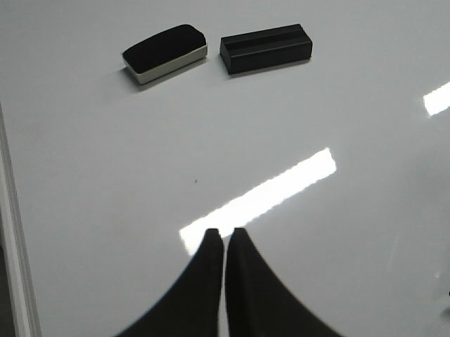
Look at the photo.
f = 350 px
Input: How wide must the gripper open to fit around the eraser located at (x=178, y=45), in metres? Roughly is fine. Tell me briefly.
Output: The span of the eraser located at (x=178, y=45) from edge to edge is 0.06 m.
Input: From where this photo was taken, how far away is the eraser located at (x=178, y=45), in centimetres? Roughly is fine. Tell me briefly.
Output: Relative to the camera, the eraser located at (x=178, y=45) sits at a depth of 49 cm.
